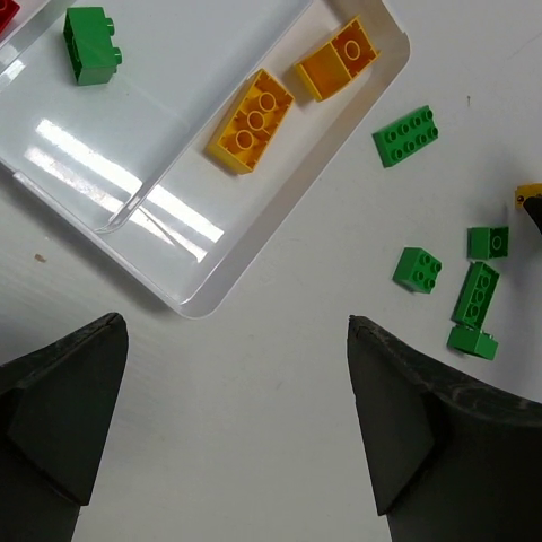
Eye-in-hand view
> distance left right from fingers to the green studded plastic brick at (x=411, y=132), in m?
0.143 m to the right
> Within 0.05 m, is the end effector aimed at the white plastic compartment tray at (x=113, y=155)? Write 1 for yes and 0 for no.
0
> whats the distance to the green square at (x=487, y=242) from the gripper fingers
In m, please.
0.363 m
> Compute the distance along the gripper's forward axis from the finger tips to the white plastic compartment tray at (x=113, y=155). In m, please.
0.154 m
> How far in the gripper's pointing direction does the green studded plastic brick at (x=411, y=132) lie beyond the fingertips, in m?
0.260 m
